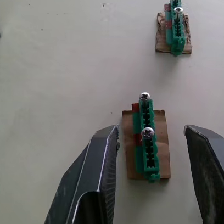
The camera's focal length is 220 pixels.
Euclidean the green connector at pixel (146,140)–point (22,110) (inches): 3.3
depth reading for point (160,23) (inches): 6.5
the green connector at pixel (146,140) distance from viewpoint (inches): 4.2
est. distance point (202,117) to point (153,219) (inches): 2.5
depth of point (115,130) (inches): 3.8
point (170,76) distance to camera (inches): 5.7
